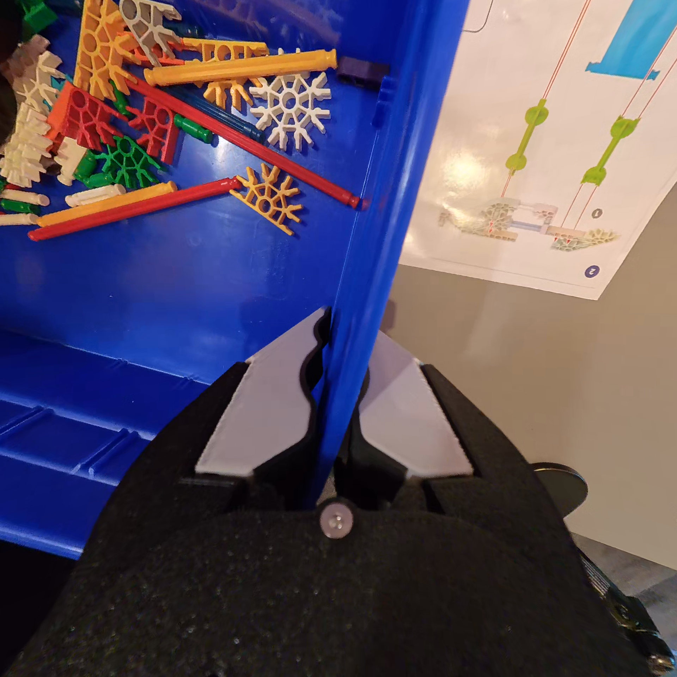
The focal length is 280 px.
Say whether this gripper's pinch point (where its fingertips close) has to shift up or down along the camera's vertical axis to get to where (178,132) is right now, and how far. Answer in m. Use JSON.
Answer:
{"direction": "up", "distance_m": 0.088}

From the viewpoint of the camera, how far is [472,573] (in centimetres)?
4.5

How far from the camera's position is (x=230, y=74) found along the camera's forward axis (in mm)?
124

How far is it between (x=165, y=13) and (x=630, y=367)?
30.4cm

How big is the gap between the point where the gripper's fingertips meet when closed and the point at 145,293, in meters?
0.12

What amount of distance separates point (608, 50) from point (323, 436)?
184 millimetres

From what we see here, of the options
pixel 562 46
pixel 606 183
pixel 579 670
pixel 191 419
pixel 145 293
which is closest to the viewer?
pixel 579 670

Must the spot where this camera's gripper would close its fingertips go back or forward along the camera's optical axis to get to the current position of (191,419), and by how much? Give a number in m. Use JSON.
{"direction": "back", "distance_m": 0.078}

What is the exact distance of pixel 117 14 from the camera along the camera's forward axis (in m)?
0.12

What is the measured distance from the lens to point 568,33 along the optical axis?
0.369 ft

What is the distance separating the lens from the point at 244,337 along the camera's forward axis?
0.580ft

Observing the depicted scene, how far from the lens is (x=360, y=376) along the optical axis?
0.07m

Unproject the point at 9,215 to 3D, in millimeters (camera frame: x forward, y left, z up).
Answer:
(159, 184, 69)

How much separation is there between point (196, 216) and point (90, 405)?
11.6 centimetres

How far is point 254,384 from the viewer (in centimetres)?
8.6

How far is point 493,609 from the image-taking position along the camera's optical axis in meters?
0.04

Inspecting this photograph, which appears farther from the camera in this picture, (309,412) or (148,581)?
(309,412)

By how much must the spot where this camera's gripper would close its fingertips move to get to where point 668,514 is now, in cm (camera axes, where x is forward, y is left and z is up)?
(7.3, -26.1, -15.4)

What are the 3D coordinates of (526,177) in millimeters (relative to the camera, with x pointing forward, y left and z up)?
(139, -92, 78)

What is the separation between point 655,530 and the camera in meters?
0.24

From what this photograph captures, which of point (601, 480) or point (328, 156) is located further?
point (601, 480)

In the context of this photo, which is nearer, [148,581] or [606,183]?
[148,581]

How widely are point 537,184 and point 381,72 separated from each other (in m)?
0.09

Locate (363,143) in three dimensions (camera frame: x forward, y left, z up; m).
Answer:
(0.135, -0.012, 0.093)

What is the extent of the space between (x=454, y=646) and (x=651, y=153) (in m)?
0.20

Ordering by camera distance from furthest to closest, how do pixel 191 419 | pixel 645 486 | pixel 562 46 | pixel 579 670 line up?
pixel 645 486 → pixel 562 46 → pixel 191 419 → pixel 579 670

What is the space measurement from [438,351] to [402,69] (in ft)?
0.48
